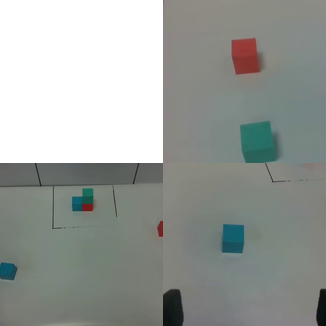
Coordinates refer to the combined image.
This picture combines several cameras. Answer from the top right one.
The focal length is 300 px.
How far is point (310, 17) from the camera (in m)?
0.619
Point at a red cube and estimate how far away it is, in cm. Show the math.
Pixel: (245, 55)
Edges: (243, 39), (247, 73)
Apparent span = √((247 − 243)² + (73 − 39)²) = 34 px
Physical span ≈ 5.5 cm
Depth = focal length × physical span ÷ apparent span = 300 × 5.5 ÷ 34 = 48.5 cm
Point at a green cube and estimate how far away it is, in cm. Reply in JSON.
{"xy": [257, 143], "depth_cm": 38.0}
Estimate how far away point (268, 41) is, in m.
0.572
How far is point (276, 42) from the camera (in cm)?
57.0
